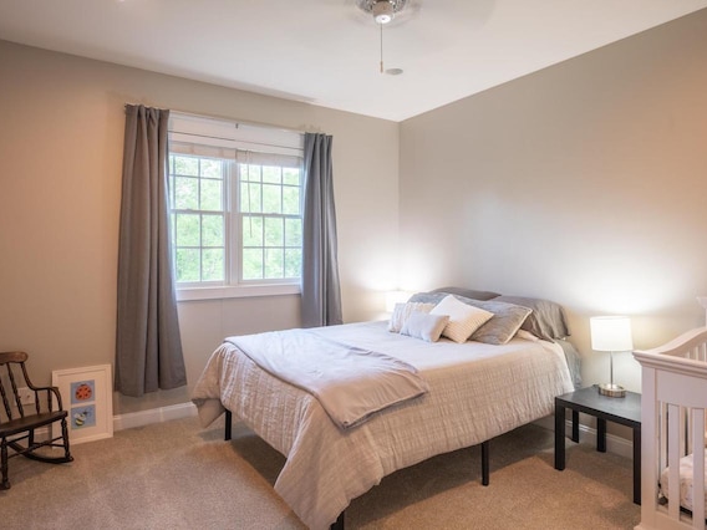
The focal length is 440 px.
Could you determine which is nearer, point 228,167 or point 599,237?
point 599,237

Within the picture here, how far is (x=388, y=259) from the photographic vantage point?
473 cm

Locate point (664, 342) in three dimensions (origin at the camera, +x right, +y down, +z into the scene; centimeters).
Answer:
(192, 48, 270)

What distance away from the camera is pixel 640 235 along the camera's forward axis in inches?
111

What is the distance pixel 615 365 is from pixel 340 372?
1.96 metres

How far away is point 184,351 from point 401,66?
109 inches

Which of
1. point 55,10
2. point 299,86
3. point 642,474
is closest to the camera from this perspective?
point 642,474

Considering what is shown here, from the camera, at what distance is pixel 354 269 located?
14.7 ft

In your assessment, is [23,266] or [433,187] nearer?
[23,266]

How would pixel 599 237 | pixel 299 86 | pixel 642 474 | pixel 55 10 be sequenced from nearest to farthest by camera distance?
pixel 642 474 < pixel 55 10 < pixel 599 237 < pixel 299 86

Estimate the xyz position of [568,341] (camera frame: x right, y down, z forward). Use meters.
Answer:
(1.55, 0.55, 3.18)

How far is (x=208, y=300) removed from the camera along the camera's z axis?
12.2 feet

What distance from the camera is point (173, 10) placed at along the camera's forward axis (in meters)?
2.55

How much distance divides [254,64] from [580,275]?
2.81m

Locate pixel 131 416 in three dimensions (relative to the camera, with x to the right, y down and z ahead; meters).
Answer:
(-1.67, 1.14, 3.39)

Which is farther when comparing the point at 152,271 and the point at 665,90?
the point at 152,271

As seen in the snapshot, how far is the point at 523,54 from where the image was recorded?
3.06 m

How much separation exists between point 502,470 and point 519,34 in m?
2.70

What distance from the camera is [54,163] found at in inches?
123

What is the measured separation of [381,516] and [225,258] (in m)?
2.43

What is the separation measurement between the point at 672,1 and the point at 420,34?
1.39m

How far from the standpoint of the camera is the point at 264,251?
4031 mm

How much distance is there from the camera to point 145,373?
11.0 ft
